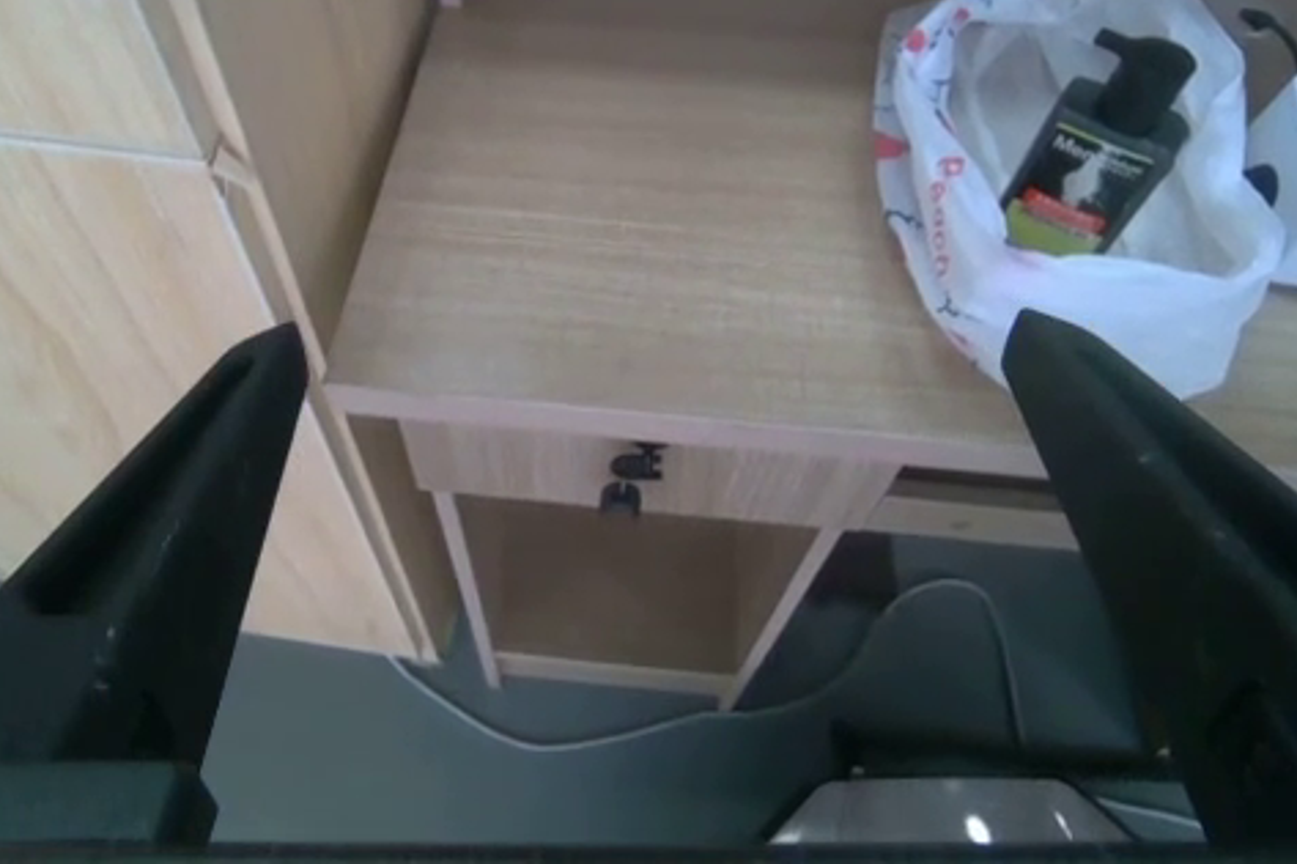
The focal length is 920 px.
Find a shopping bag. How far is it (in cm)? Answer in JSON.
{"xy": [972, 267], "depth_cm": 42.7}
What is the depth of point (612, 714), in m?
1.063
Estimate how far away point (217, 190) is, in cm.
42.2
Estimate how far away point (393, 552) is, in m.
0.800
